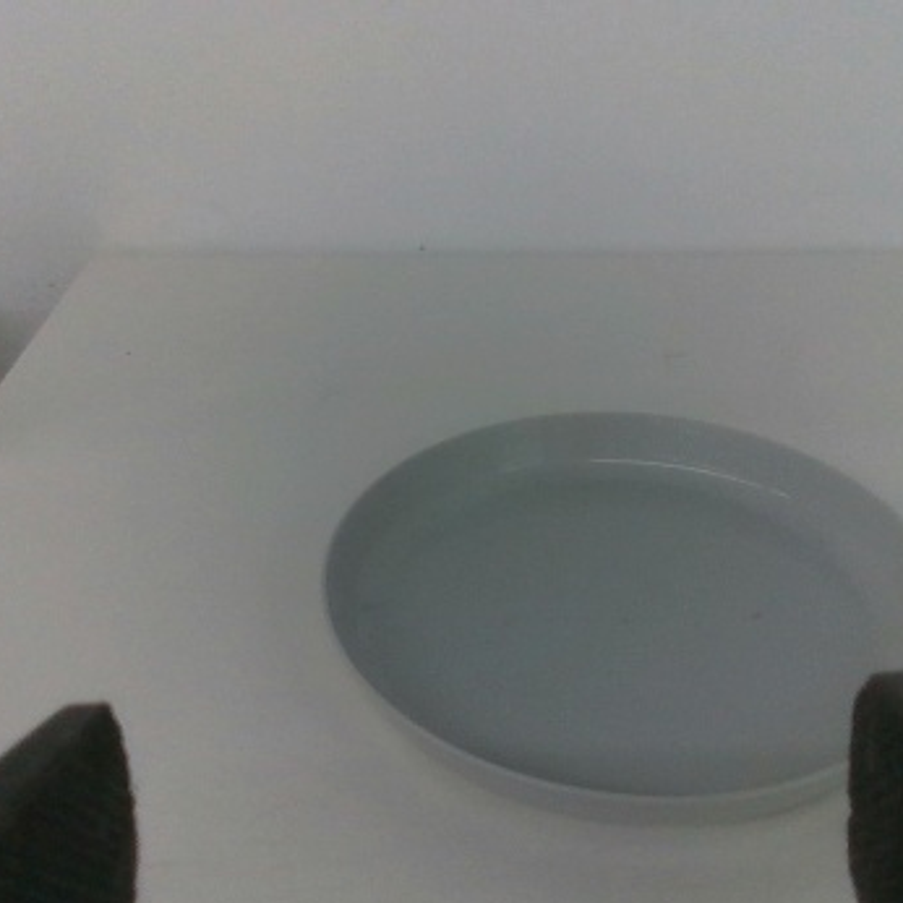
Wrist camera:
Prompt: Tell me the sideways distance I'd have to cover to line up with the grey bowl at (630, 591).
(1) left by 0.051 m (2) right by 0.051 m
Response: 2

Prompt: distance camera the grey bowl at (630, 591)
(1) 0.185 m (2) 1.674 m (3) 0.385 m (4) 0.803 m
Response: 3

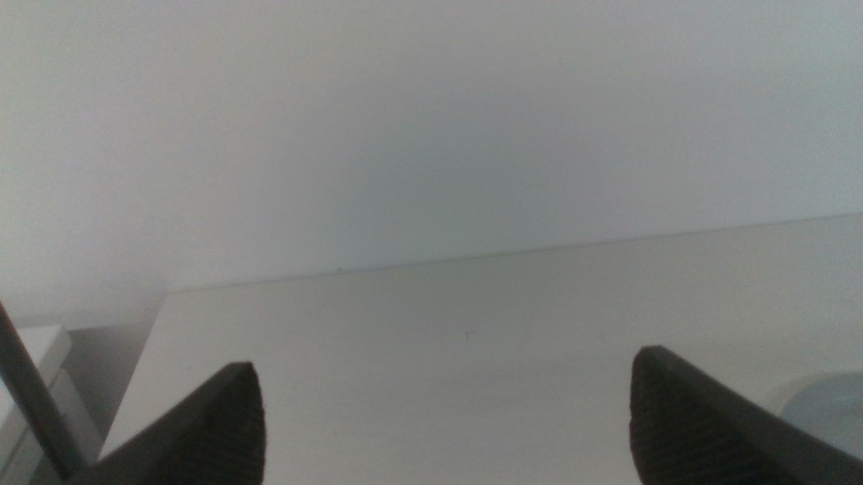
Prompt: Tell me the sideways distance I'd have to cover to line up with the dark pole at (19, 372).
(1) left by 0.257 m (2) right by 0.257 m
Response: 1

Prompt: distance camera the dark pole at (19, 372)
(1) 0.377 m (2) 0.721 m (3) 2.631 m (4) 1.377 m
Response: 1

